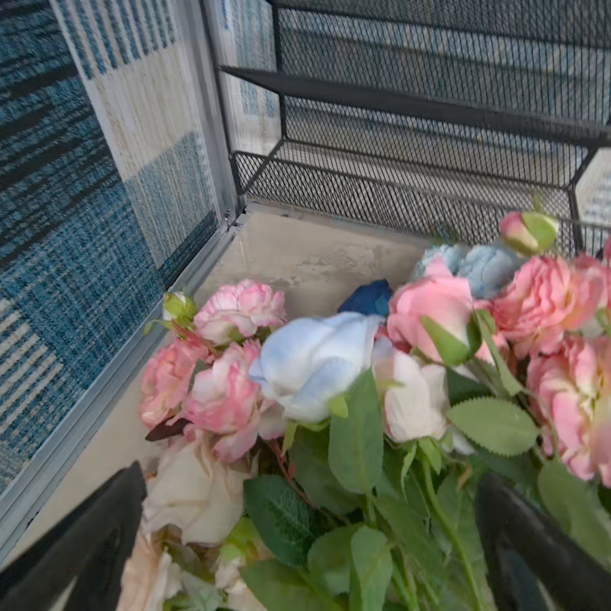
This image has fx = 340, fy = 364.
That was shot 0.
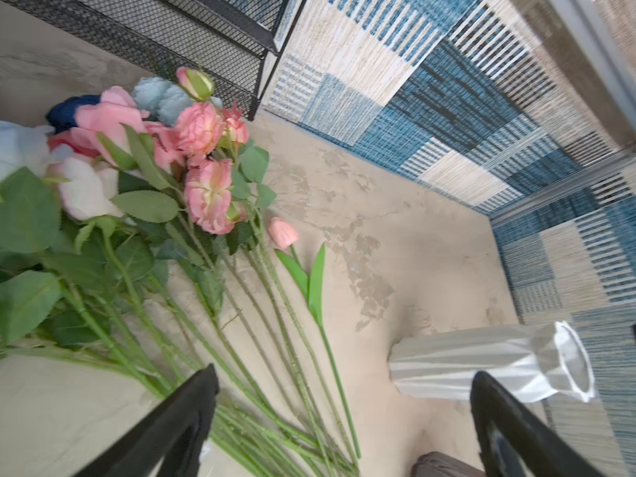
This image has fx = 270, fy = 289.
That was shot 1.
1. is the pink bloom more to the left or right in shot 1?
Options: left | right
left
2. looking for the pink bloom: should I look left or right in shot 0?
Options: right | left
right
